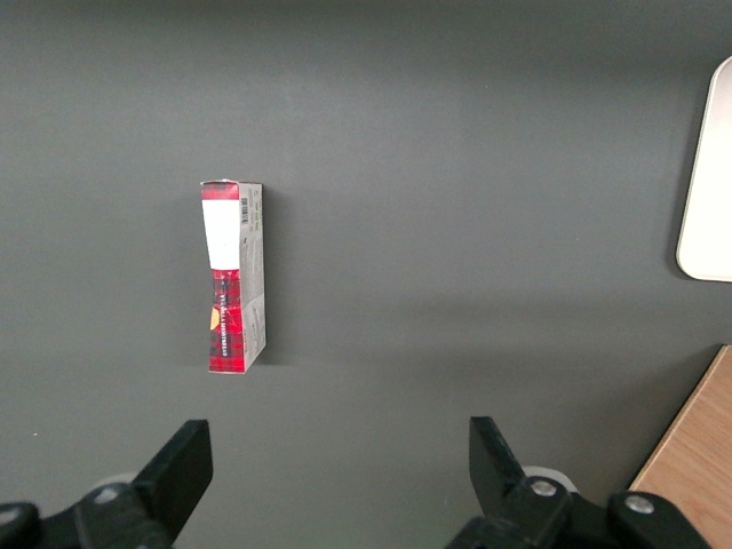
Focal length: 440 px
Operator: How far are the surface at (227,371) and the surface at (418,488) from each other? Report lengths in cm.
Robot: 32.4 cm
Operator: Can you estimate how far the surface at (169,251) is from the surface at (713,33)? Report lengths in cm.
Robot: 67.2 cm
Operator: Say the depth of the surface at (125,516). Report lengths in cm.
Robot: 8.9 cm
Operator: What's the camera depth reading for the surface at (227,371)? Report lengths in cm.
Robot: 47.4 cm
